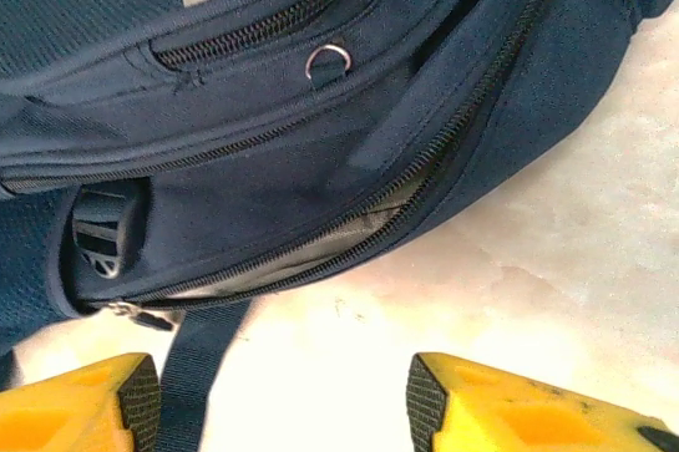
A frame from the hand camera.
If the photo is rotated 90 degrees clockwise, which ends up farther right: the zip at pixel 343,238 or the dark strap at pixel 187,387?

The zip.

With the camera held level facing north, which way from centre lies the dark strap at pixel 187,387, west or east?

West.

To drag a cursor across this photo from the dark strap at pixel 187,387 to the zip at pixel 343,238, which way would you move the mouse, left or right?

Right.

A caption banner slides in from one edge of the photo. From which edge, top or bottom, must it come to cover the zip at pixel 343,238 before the dark strap at pixel 187,387?

Top.

